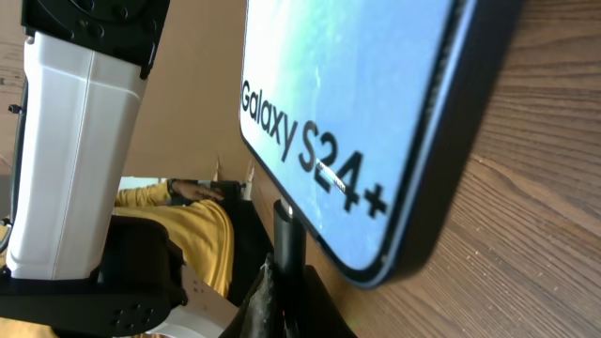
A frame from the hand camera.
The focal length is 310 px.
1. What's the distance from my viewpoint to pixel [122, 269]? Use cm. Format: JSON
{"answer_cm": 28.6}
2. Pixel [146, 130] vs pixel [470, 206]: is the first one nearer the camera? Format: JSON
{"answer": false}
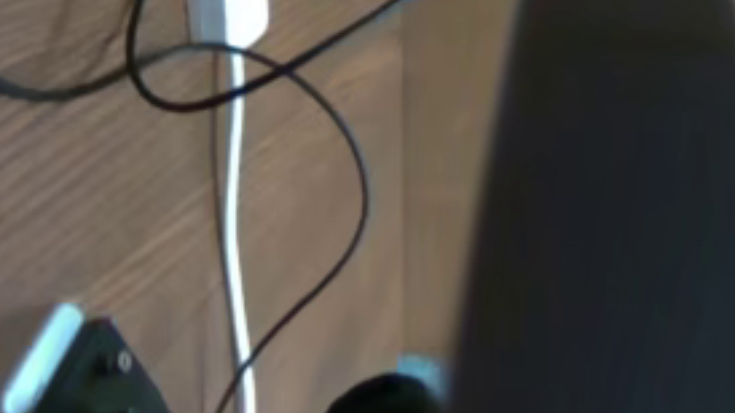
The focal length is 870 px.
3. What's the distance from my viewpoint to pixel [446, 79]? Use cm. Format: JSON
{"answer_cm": 99.3}
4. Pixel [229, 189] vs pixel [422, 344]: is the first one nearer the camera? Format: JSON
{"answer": true}
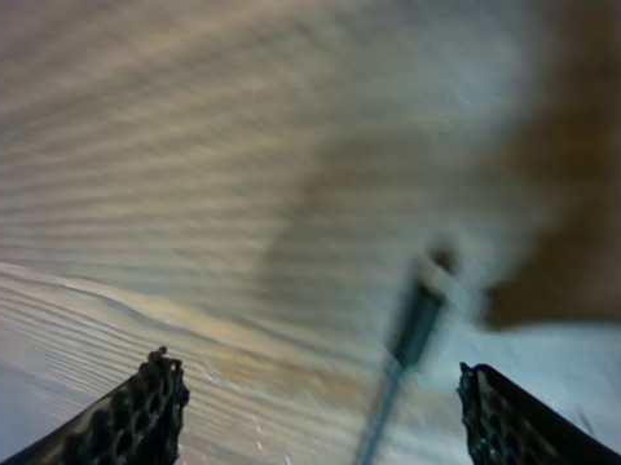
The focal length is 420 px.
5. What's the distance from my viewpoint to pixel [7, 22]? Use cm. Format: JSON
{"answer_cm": 13.8}
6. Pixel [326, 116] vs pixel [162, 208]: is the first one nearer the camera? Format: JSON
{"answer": true}
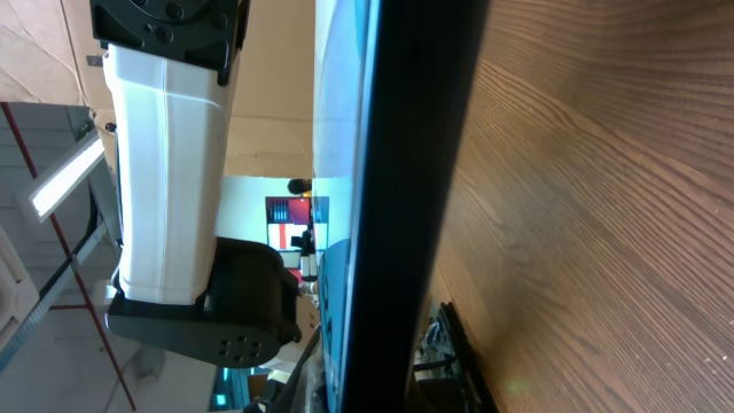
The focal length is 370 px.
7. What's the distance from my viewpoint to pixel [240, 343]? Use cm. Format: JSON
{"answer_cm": 36.1}
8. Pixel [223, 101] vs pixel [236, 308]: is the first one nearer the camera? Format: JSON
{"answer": true}
